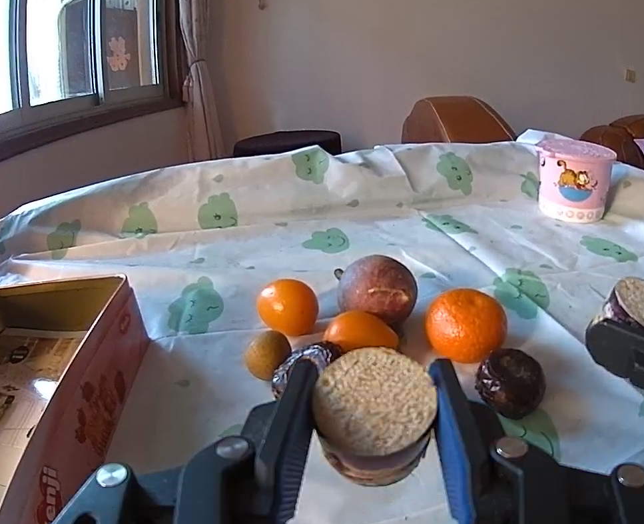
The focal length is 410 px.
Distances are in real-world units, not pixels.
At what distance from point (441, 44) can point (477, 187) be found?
2.179 meters

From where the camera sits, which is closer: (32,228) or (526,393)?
(526,393)

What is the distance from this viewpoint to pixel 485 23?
6.761 ft

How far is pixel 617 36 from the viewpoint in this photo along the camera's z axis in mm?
1887

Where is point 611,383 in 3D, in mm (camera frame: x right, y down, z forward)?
(154, 66, 172)

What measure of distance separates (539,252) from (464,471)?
31.9 cm

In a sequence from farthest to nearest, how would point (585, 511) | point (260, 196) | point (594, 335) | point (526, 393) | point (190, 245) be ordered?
point (260, 196) → point (190, 245) → point (526, 393) → point (594, 335) → point (585, 511)

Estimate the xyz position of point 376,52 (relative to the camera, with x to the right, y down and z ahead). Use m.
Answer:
(0.305, -1.292, 2.260)

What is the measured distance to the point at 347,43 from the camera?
2.261 m

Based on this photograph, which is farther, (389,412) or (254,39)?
(254,39)

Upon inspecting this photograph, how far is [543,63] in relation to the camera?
209.6cm

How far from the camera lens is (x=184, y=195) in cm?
43.7

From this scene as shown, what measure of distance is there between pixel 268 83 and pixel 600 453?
2643 millimetres

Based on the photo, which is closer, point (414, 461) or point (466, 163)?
point (414, 461)

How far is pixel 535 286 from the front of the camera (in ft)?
0.899

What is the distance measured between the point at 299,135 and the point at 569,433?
2.211 m

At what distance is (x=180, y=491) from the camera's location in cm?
6.5

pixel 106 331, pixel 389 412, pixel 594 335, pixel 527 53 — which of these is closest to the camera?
pixel 389 412

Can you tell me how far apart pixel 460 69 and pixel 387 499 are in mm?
2584

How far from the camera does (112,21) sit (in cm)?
160.0

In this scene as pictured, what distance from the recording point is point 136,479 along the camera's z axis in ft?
0.235

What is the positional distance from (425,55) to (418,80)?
0.167 m

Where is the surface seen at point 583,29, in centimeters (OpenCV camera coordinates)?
(165.0, -155.2, 192.9)
